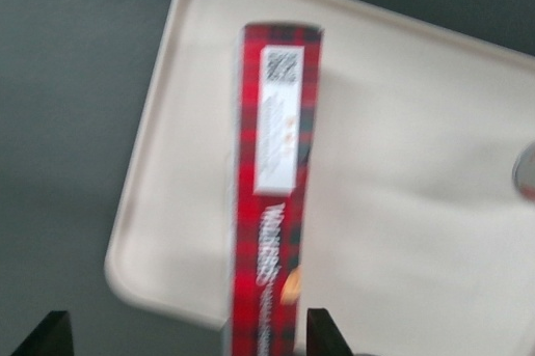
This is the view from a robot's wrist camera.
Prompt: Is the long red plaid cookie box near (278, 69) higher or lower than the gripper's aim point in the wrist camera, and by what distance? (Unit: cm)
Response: 10.2 up

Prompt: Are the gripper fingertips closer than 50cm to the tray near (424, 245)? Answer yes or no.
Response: Yes

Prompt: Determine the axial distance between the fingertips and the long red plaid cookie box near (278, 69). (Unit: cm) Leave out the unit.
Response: 6.0

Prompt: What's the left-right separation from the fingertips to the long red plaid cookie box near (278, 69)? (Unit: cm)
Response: 4.5 right

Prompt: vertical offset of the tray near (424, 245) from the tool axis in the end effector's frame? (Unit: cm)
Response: 2.5 down

